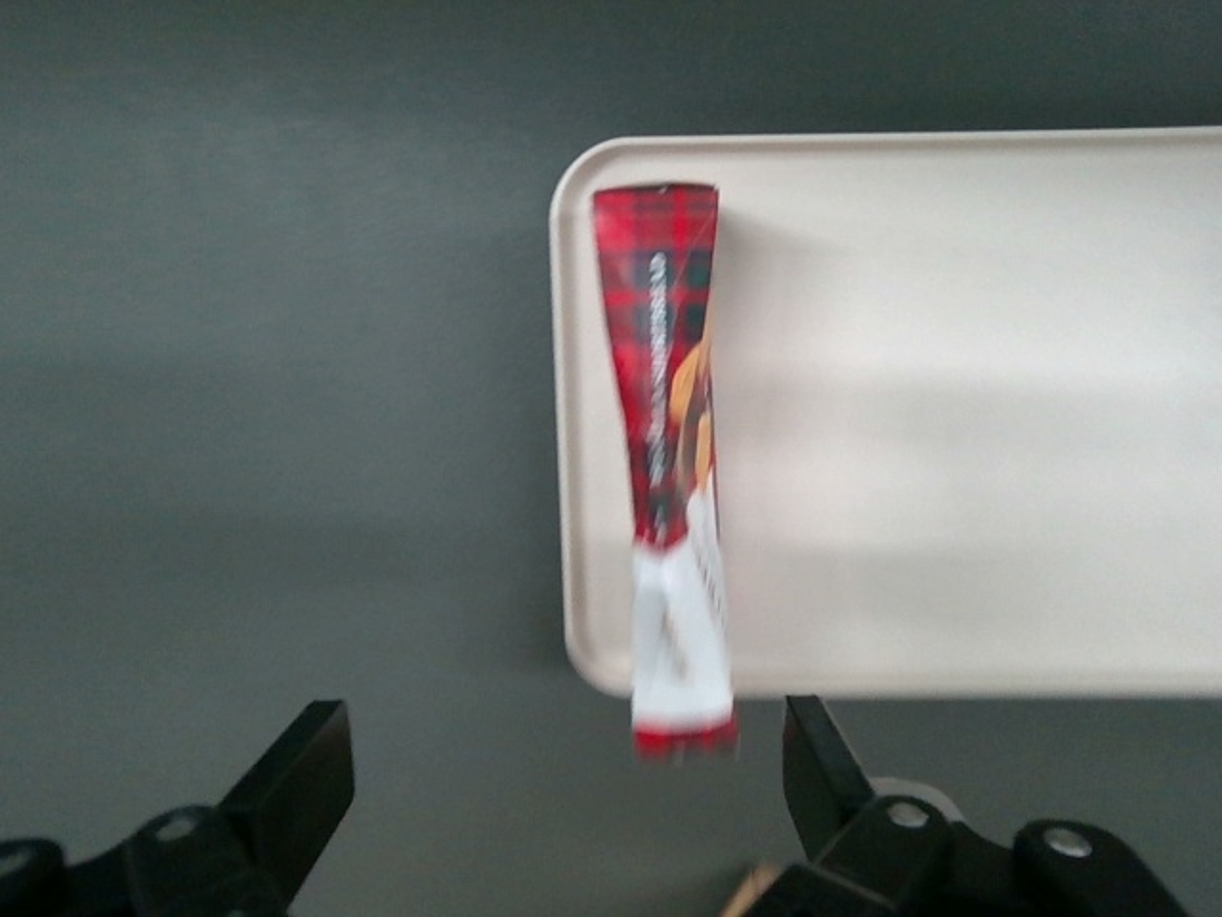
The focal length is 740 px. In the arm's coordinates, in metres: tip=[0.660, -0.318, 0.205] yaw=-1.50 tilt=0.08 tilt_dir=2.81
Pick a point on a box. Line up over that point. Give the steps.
Box: pixel (671, 430)
Where the gripper would land: (601, 478)
Gap right in the picture: about 0.028 m
Gap up in the picture: about 0.045 m
Picture right, in the arm's axes = (cos(yaw), sin(yaw)) = (cos(-1.50), sin(-1.50)) = (0.071, -0.997)
Picture up, in the arm's axes = (-sin(yaw), cos(yaw)) = (0.997, 0.071)
Move = gap right * picture right + gap up * picture up = 0.028 * (0.071, -0.997) + 0.045 * (0.997, 0.071) = (0.047, -0.025) m
Goal = tip + move = (0.660, -0.318) + (0.047, -0.025) = (0.707, -0.343) m
Length of the move = sqrt(0.047^2 + (-0.025)^2) = 0.053 m
Lined up to begin with (within 0.02 m)? 0.053 >= 0.02, so no
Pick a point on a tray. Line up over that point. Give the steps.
Tray: pixel (955, 442)
Where the gripper would land: (601, 478)
Gap right in the picture: about 0.168 m
Gap up in the picture: about 0.017 m
Picture right, in the arm's axes = (cos(yaw), sin(yaw)) = (cos(-1.50), sin(-1.50)) = (0.071, -0.997)
Picture up, in the arm's axes = (-sin(yaw), cos(yaw)) = (0.997, 0.071)
Move = gap right * picture right + gap up * picture up = 0.168 * (0.071, -0.997) + 0.017 * (0.997, 0.071) = (0.029, -0.166) m
Goal = tip + move = (0.660, -0.318) + (0.029, -0.166) = (0.689, -0.484) m
Length of the move = sqrt(0.029^2 + (-0.166)^2) = 0.169 m
Lined up to begin with (within 0.02 m)? 0.169 >= 0.02, so no
